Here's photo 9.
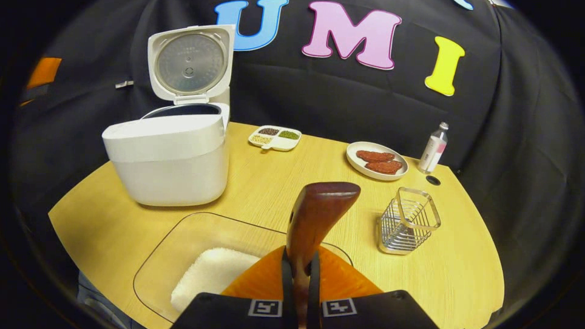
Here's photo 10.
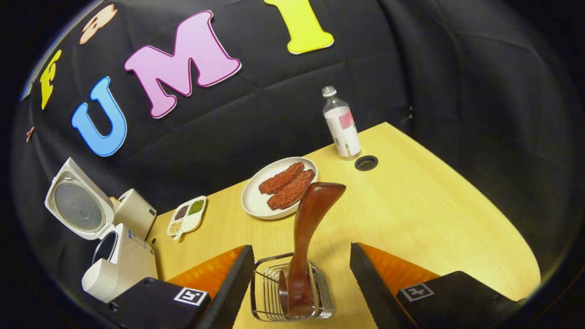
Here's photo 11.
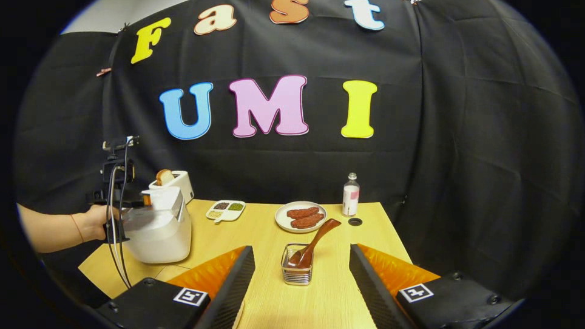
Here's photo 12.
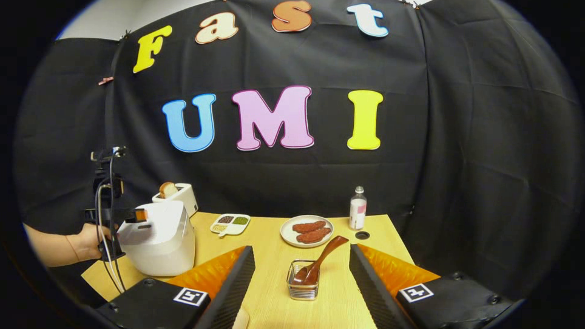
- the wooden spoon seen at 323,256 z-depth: 414 millimeters.
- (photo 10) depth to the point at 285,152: 682 millimeters.
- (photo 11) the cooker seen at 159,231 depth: 420 millimeters.
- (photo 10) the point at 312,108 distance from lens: 613 millimeters.
